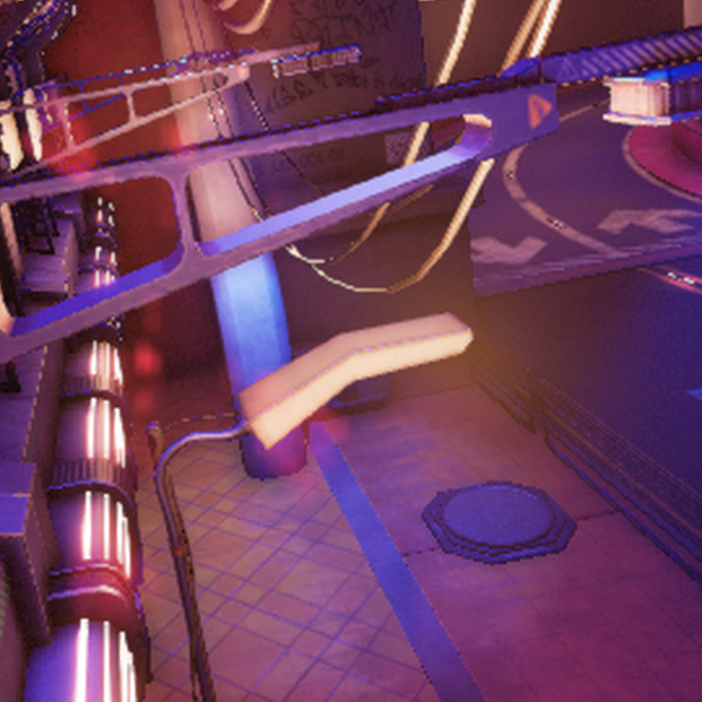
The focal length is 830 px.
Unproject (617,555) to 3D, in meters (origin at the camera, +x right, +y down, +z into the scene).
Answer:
(3.52, 2.76, 13.18)

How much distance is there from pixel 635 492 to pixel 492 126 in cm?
1352

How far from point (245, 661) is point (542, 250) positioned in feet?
62.0

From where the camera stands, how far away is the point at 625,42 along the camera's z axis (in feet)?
7.74

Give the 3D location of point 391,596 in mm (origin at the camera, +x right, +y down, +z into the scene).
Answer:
(421, 3380, 12517)

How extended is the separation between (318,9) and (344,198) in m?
15.9

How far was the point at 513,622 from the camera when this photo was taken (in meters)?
12.0

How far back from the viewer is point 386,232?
18.4 meters

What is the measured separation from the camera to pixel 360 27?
1718 centimetres

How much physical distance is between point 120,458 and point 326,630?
554cm

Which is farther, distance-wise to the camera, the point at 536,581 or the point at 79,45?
the point at 79,45

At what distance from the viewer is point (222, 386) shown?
64.7 feet

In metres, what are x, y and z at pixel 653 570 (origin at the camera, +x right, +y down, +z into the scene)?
(3.87, 2.87, 12.84)

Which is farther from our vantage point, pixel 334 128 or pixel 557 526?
pixel 557 526

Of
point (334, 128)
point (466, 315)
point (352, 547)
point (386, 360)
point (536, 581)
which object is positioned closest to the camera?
point (334, 128)

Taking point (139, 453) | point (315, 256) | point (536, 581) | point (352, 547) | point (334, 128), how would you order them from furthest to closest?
point (315, 256), point (139, 453), point (352, 547), point (536, 581), point (334, 128)

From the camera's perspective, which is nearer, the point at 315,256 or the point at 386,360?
the point at 386,360

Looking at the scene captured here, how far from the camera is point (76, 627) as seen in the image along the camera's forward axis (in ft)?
16.4

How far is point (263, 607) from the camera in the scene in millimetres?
12440

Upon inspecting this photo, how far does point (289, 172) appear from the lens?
17808mm

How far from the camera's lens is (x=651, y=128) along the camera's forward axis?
42.8 m

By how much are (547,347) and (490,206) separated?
45.6ft

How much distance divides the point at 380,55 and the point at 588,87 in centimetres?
4708
